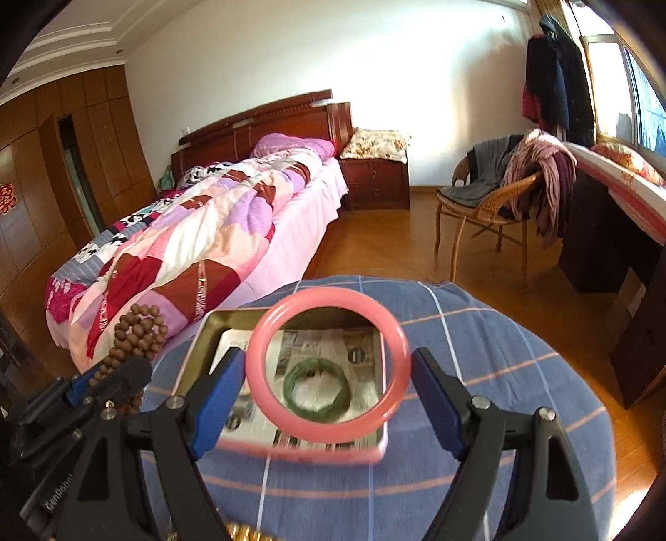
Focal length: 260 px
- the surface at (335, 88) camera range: 1.733 m.
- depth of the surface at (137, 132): 2.268 m.
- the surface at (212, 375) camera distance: 0.087 m.
